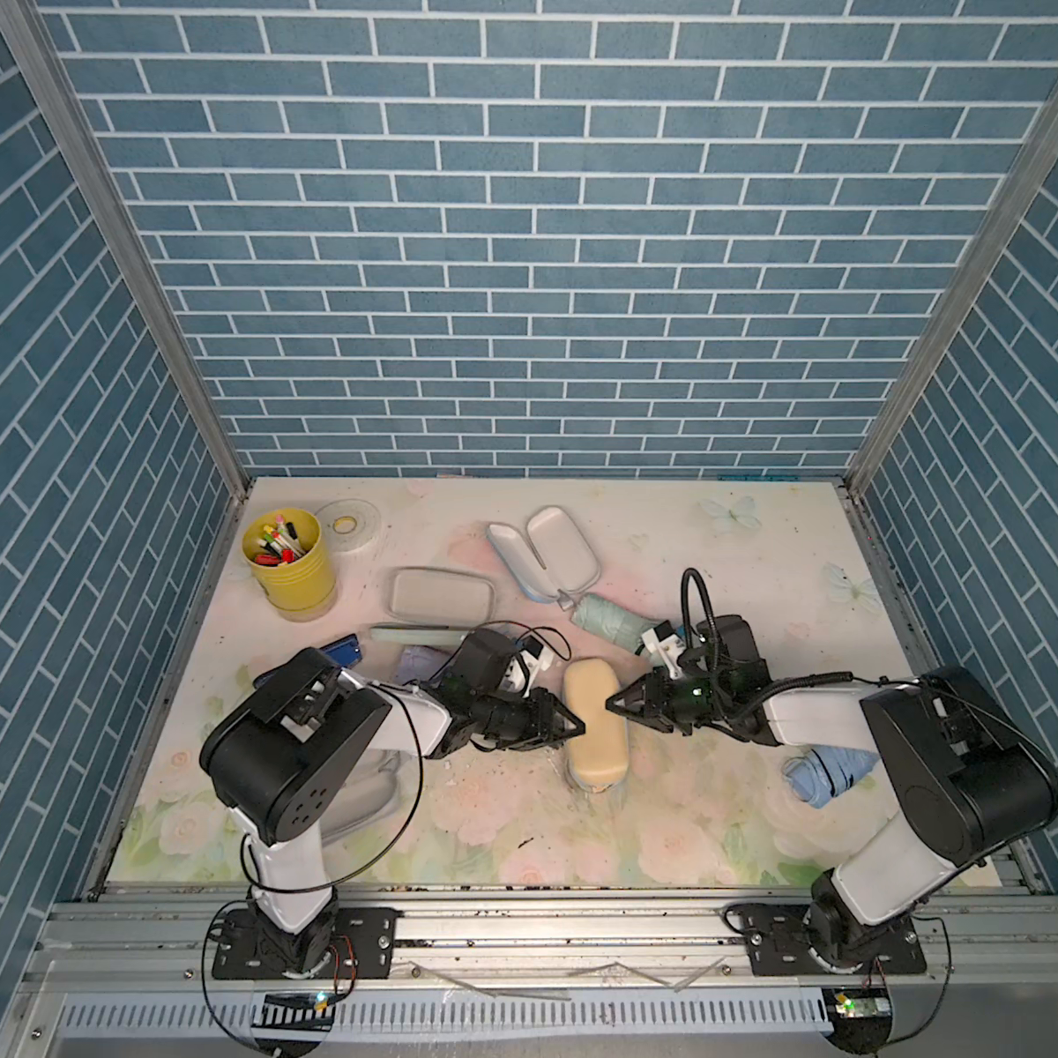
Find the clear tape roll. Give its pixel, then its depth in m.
(347, 525), 1.165 m
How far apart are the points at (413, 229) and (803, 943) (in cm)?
102.8
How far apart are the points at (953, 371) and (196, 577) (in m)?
1.290
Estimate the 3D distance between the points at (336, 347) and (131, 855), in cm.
77.2
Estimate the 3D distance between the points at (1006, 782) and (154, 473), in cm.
109.4
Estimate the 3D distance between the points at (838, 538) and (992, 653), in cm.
31.7
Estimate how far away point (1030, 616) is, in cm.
85.6
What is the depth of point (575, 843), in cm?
82.6
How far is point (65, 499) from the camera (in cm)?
80.2
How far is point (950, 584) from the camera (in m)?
1.012
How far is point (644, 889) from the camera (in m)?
0.821
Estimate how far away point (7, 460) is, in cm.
70.7
